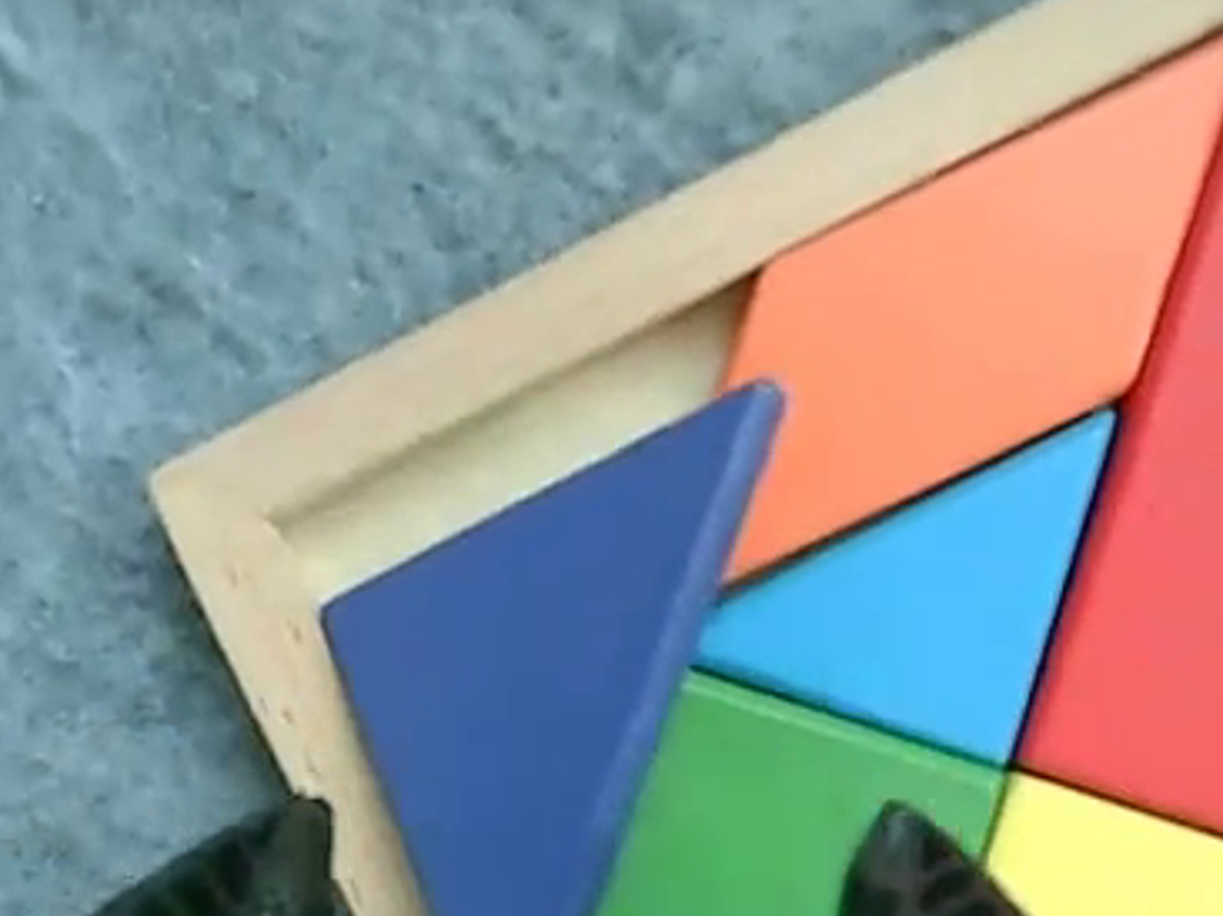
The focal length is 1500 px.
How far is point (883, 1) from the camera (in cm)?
14.9
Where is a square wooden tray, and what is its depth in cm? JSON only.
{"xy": [436, 372], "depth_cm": 14.3}
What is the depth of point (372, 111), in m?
0.15
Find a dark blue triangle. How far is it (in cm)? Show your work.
Location: (536, 676)
Edges: (324, 612), (655, 738)
Size in pixels = √((655 - 324)² + (738 - 612)²) = 354 px
Physical size ≈ 3.3 cm
Distance from the camera = focal length × physical size / size in pixels = 1500 × 3.3 / 354 = 14.0 cm
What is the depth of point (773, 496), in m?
0.14
